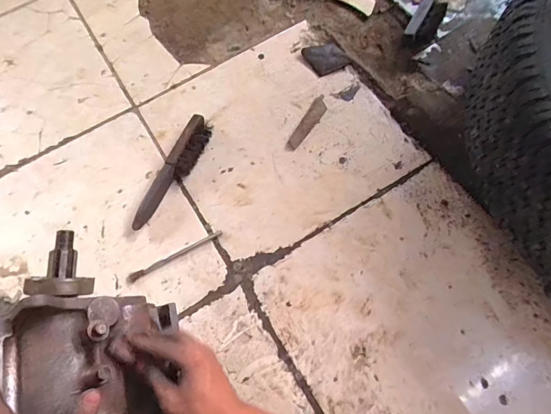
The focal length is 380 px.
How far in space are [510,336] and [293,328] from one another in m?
0.312

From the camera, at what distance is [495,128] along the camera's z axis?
0.544 meters

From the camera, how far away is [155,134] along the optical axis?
710 mm

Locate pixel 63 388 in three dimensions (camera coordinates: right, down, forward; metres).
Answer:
(-0.211, 0.180, 0.368)

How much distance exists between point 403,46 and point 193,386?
715 millimetres

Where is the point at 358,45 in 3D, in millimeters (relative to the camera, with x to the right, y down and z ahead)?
(170, -332, 797)

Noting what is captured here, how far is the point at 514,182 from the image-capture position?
0.517 m

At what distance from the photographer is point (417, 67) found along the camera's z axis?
74.8 centimetres

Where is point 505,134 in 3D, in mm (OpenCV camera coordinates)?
(307, -96, 528)

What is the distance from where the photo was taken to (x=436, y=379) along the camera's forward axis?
555 mm

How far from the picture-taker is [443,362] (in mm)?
565

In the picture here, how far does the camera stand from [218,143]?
2.288 feet

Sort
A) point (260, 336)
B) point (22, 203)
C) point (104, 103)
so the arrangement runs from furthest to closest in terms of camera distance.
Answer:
point (104, 103)
point (22, 203)
point (260, 336)

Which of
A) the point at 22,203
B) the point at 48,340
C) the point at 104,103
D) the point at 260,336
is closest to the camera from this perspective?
the point at 48,340

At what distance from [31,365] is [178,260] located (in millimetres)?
276

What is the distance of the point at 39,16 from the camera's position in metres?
0.829

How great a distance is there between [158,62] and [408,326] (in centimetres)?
66.9

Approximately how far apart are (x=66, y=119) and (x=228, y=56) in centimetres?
34.4

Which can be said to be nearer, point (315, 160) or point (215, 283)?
point (215, 283)

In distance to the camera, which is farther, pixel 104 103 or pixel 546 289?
pixel 104 103

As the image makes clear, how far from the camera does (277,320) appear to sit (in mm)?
585

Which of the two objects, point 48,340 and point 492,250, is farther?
point 492,250

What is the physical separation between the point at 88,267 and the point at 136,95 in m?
0.346
